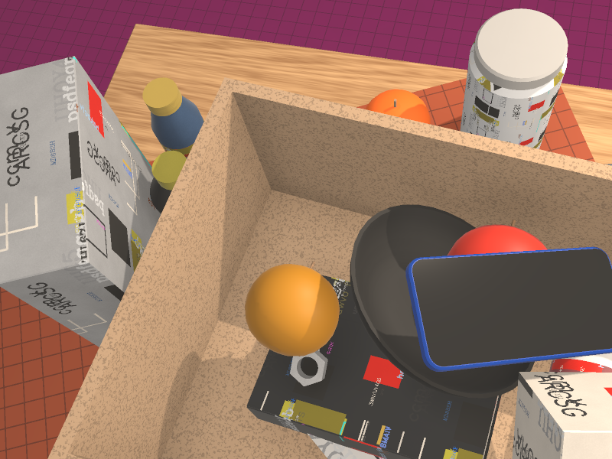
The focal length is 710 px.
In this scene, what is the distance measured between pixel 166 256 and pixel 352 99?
0.998 feet

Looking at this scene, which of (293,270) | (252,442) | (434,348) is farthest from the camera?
(252,442)

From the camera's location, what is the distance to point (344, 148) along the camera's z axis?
1.831 ft

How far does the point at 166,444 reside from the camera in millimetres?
603

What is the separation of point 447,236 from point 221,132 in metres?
0.20

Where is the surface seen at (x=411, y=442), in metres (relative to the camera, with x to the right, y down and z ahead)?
(0.078, 0.156, 0.518)

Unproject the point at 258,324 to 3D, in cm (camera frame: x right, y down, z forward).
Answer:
(-3.4, 6.9, 51.4)

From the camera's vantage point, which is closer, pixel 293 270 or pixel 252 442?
pixel 293 270

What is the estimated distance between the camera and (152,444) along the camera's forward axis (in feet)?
1.88

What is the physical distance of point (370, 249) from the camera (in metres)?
0.53

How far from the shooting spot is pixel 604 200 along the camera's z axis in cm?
49.3

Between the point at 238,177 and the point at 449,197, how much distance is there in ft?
0.58

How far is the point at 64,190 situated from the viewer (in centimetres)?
46.1

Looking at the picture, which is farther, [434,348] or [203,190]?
[203,190]

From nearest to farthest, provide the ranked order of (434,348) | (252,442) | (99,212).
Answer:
(434,348) → (99,212) → (252,442)

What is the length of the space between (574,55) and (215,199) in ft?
4.90

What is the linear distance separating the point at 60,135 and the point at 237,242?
204 mm

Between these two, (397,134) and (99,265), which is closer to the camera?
(99,265)

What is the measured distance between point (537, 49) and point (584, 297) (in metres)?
0.20

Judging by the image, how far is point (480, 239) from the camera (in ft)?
1.64

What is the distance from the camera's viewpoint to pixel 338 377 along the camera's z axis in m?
0.56

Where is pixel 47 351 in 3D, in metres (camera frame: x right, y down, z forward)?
(-0.241, 0.113, 0.656)

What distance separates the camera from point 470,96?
594 mm
